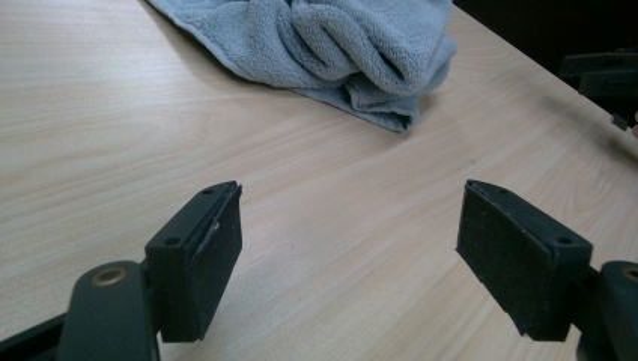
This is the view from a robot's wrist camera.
How far into the scene is the spot at 103,30, counting from the camera? (in centimeters) Return JSON.

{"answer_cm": 20.4}

How far into the scene is the spot at 324,59, counting from the camera? (in centimeters) Return JSON.

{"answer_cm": 21.3}

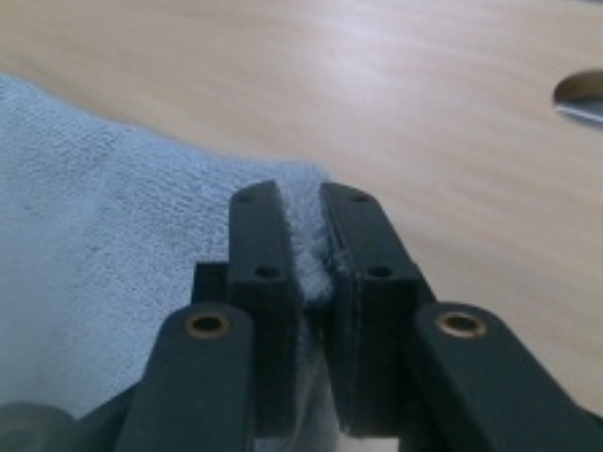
How far into the scene is the spot at 526,321, counting from the camera? (in centimeters) Return JSON.

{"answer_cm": 23.8}

How far into the scene is the spot at 33,361, counting from the camera? (in centimeters) Return JSON.

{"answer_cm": 19.2}

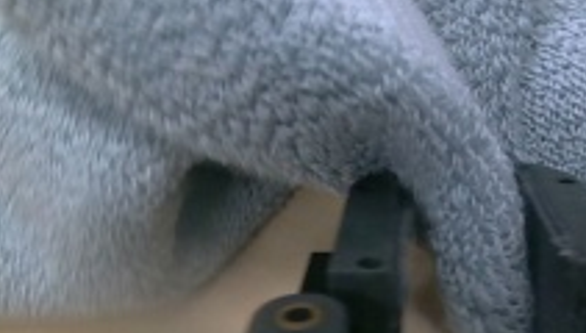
How far into the scene is the spot at 354,314, counting from the camera? (in centimeters) Return JSON.

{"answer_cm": 7.5}

How far into the scene is the spot at 176,54, counting from the camera? (in centimeters) Return JSON.

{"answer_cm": 9.9}

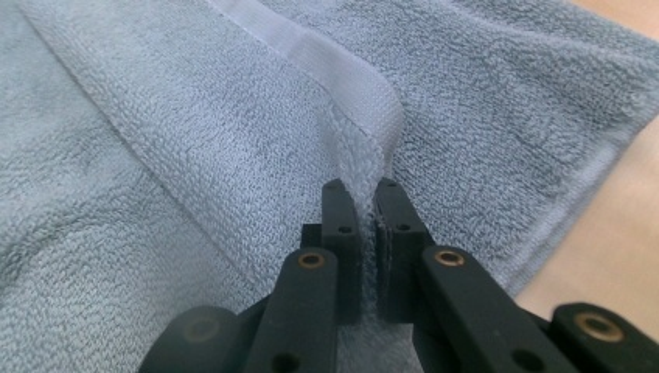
How far into the scene is the spot at 513,165, counting from the camera? (in centimeters) Return JSON.

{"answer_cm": 12.6}

How far into the scene is the spot at 442,274, counting from the camera? (in centimeters) Return JSON.

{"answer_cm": 6.7}

